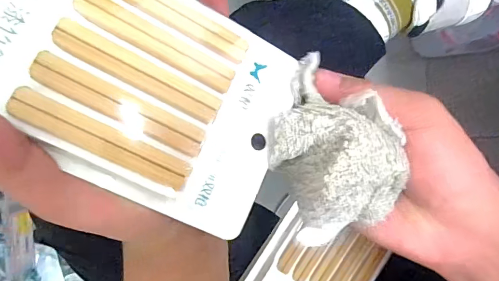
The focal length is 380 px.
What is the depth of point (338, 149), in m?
0.176
